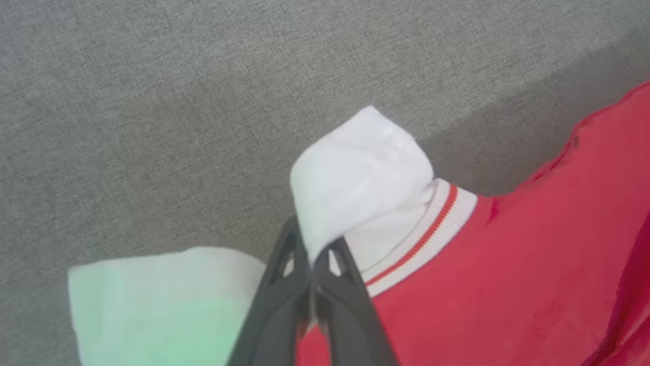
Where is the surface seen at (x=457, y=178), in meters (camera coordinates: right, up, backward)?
(0.076, 0.003, -0.217)

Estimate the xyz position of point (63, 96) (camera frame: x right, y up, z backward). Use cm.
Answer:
(-12.2, 4.0, -16.9)

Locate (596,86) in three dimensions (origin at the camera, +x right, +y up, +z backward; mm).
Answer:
(187, 66, -254)

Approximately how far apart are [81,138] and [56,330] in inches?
3.39

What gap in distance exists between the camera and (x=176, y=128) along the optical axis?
179mm

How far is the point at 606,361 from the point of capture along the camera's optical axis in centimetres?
22.2

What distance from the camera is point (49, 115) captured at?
0.167 meters

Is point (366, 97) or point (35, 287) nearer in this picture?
point (35, 287)

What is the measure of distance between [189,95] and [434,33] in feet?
0.476

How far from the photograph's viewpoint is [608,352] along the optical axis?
8.85 inches

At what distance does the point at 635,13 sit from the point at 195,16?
1.041 feet

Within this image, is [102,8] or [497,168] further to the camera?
[497,168]

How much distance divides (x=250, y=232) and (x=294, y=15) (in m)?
0.118

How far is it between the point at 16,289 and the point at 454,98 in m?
0.240

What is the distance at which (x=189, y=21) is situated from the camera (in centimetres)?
18.6

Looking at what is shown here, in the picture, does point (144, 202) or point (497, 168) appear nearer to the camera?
point (144, 202)

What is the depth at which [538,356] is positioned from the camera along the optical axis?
21.2 cm

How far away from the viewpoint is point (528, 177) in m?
0.230

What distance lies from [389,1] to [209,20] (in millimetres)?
104

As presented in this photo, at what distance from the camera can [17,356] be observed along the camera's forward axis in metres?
0.159

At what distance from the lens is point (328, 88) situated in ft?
0.657
